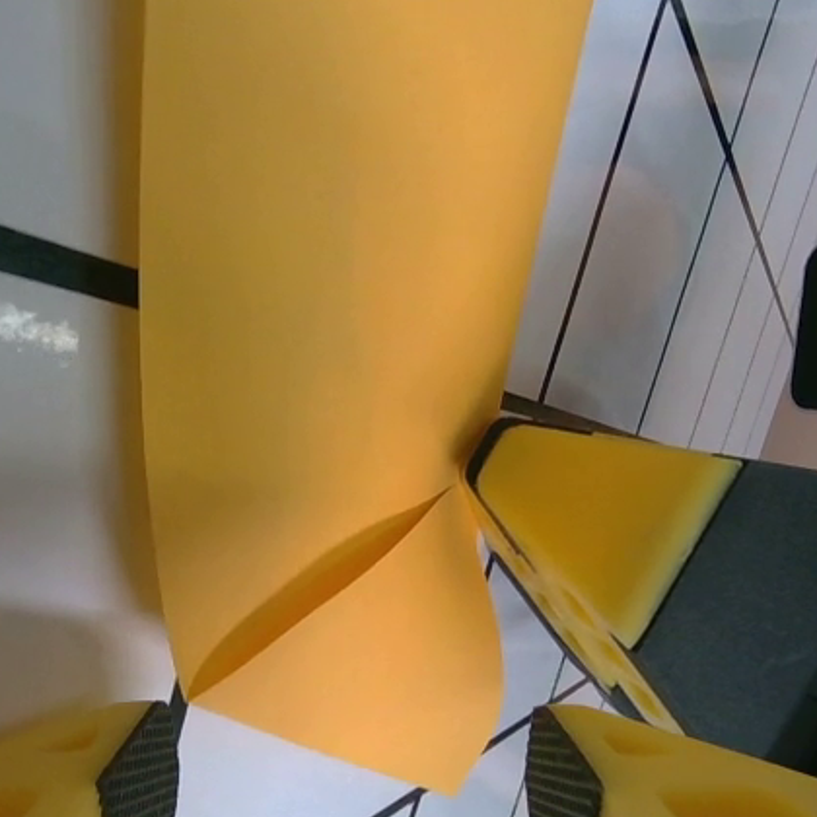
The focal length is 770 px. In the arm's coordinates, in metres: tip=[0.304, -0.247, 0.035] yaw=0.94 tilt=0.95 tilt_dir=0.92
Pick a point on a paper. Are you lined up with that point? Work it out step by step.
Paper: at (351, 141)
Spot straight below the gripper: (217, 662)
Offset right in the picture: about 0.029 m
Offset up in the picture: about 0.065 m
Picture right, in the arm's axes = (cos(yaw), sin(yaw)) = (cos(0.94), sin(0.94)) = (0.590, 0.808)
Picture up, in the arm's axes = (-sin(yaw), cos(yaw)) = (-0.808, 0.590)
Move = offset right * picture right + offset up * picture up = 0.029 * (0.590, 0.808) + 0.065 * (-0.808, 0.590) = (-0.035, 0.062) m
Goal = tip + move = (0.304, -0.247) + (-0.035, 0.062) = (0.269, -0.185) m
Length of the move = sqrt((-0.035)^2 + 0.062^2) = 0.071 m
Lined up (within 0.02 m)? 0.071 >= 0.02, so no
